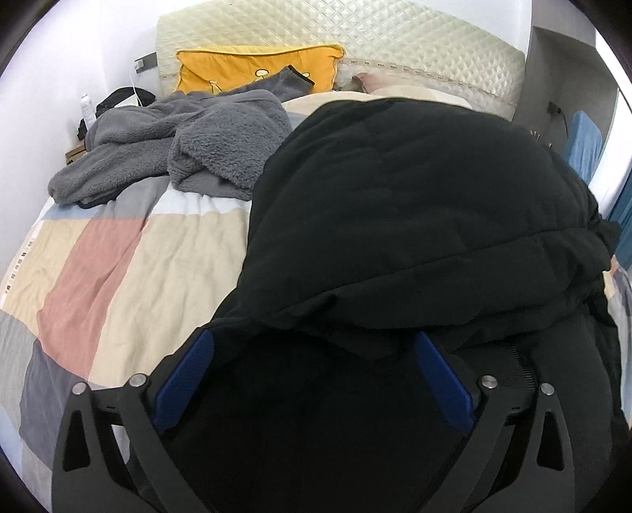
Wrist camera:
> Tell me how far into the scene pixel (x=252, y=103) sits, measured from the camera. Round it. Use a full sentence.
Seen from the camera, pixel (x=252, y=103) lies at a depth of 37 cm.
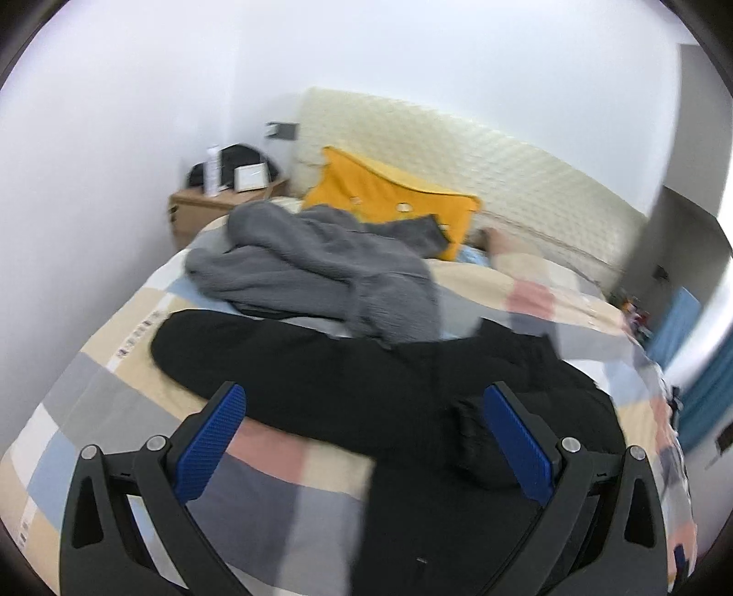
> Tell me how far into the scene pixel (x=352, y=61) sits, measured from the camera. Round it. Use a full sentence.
Seen from the camera, pixel (x=352, y=61) lies at a depth of 89 cm.
